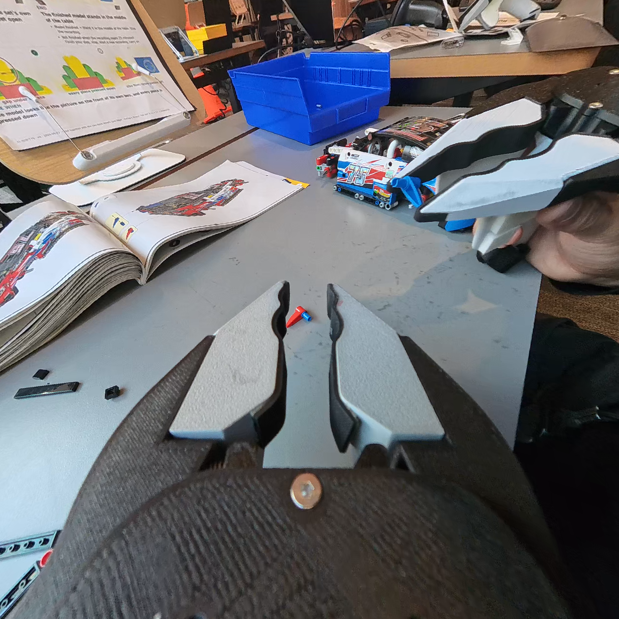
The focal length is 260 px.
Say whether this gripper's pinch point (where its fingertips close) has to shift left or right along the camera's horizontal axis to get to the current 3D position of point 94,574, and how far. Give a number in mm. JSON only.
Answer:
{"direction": "left", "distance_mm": 33}

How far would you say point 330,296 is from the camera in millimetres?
123

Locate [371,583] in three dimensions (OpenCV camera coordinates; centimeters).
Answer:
(0.9, 4.2, 4.0)

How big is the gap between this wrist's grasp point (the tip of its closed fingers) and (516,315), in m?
0.174

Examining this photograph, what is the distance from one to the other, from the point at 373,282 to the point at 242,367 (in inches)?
7.49

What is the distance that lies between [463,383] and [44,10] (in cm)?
67.0

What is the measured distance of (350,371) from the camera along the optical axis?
80 millimetres

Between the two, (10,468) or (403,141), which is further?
(403,141)

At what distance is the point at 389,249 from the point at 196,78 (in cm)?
209.8

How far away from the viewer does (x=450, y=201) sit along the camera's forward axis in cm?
13.1

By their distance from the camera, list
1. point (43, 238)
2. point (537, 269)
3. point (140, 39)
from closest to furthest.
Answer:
point (537, 269), point (43, 238), point (140, 39)

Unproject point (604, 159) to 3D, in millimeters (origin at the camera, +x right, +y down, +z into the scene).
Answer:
(141, -72, 123)

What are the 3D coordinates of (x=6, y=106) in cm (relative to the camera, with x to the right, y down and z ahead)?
(-37.4, -25.0, 32.0)

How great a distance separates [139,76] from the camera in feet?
1.402

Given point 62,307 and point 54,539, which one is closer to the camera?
point 54,539

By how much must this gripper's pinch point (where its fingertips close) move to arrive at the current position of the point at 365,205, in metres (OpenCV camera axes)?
(0.073, -0.120, 0.186)

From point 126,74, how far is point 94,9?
85mm

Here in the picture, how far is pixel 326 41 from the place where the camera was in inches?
30.84

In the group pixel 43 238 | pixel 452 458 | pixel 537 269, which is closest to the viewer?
pixel 452 458

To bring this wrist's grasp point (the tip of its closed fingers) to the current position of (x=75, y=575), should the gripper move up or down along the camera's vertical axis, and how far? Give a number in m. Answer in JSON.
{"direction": "down", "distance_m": 0.059}

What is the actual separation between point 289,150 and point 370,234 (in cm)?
32.3

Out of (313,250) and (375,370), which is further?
(313,250)

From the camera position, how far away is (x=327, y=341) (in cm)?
21.0

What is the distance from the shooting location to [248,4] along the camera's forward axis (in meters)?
4.383

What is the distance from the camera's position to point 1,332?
0.219m

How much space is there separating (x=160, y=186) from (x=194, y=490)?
1.758 feet

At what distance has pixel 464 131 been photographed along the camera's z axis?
15.0cm
